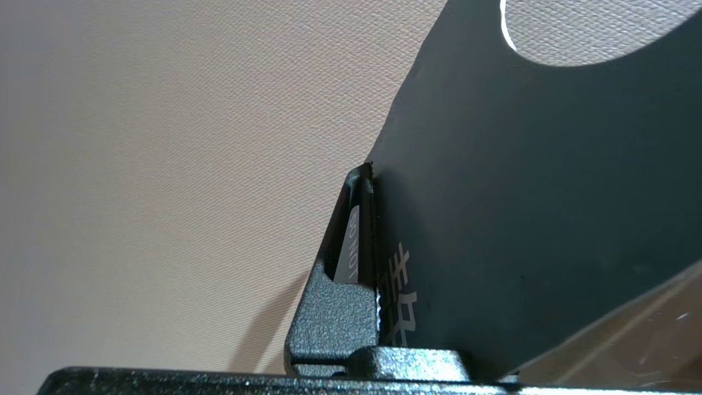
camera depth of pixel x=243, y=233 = 19 cm
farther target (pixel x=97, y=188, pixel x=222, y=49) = pixel x=97, y=188
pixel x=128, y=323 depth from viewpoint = 27 cm
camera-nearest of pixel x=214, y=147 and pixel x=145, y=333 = pixel x=214, y=147
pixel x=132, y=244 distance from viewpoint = 24 cm
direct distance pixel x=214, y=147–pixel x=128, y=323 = 18 cm
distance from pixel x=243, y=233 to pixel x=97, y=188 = 12 cm
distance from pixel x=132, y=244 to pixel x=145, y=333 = 8 cm
